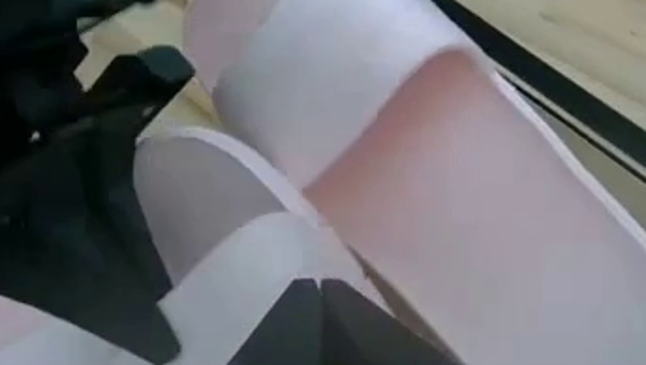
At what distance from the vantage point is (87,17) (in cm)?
16.0

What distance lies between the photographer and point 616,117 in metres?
0.410

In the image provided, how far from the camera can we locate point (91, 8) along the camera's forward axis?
0.156 m

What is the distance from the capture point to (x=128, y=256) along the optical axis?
197mm

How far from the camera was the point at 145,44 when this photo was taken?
0.533m

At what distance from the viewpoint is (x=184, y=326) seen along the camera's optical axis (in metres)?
0.199

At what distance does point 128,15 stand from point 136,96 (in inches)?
13.93

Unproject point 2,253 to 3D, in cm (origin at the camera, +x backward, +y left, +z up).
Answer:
(-18.1, 9.9, -2.2)

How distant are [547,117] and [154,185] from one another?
11.52 inches

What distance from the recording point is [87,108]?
0.674 ft

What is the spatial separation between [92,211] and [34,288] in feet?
0.098

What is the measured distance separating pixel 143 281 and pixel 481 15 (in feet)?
1.148

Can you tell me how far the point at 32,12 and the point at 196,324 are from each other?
0.350 feet

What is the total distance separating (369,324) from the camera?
0.284ft

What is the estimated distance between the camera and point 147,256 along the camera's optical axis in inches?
7.96

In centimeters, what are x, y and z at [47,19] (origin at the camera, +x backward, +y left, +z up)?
(-15.4, 7.1, 4.2)

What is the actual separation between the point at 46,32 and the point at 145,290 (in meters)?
0.084

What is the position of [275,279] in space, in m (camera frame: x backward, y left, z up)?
(-0.202, 0.016, -0.032)
